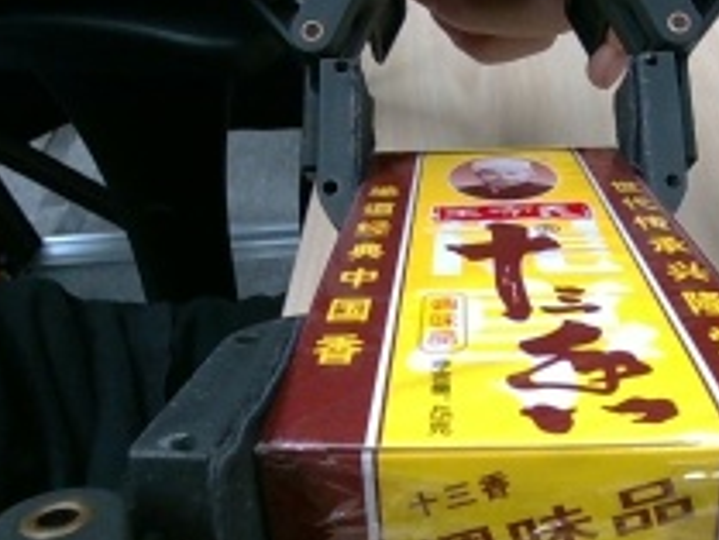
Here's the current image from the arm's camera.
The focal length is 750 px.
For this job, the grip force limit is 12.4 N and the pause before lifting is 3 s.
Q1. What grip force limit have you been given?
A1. The grip force limit is 12.4 N.

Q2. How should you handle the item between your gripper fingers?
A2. Grip it gently by its sides and keep it level, so the packaging isn't crushed.

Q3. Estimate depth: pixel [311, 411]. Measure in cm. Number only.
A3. 8.0

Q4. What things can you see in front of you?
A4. A printed box, gripper fingers, a person's hand, dark fabric, a pale wooden surface.

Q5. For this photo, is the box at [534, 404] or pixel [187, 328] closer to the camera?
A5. box at [534, 404]

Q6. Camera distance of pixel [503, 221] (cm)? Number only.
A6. 14.0

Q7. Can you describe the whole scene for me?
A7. A yellow and dark red box with Chinese lettering and a small portrait sits between dark gripper parts. Part of a person's hand is visible at the top, above a pale wood-look surface. On the left there is dark fabric and a black structure, with a grey floor behind.

